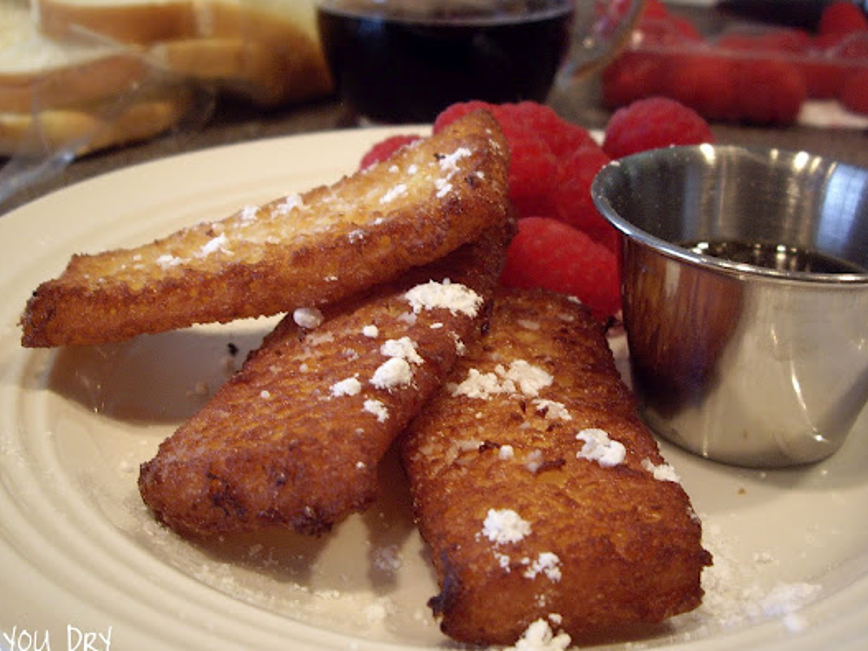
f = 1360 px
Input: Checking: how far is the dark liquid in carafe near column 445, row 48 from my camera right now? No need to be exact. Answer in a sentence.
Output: It's about 0.38 m away.
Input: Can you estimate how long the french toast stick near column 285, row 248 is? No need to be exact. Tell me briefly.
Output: Probably 0.10 m.
